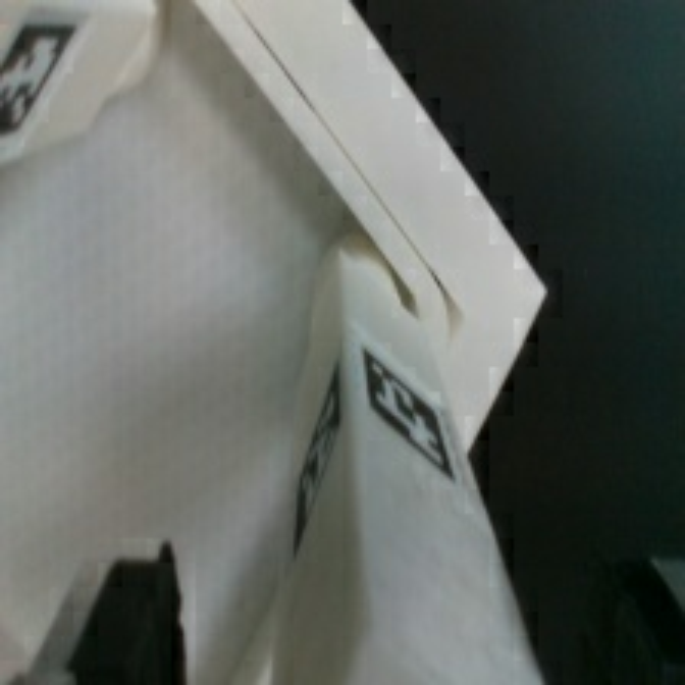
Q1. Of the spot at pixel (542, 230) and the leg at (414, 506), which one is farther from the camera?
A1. spot at pixel (542, 230)

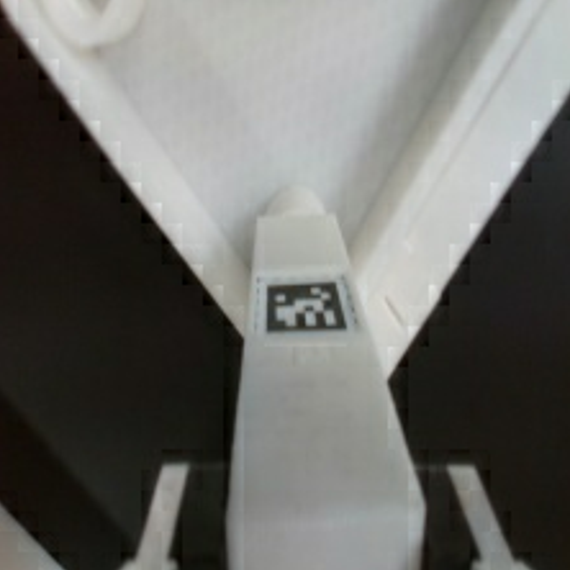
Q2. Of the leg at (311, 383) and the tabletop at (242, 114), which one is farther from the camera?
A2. tabletop

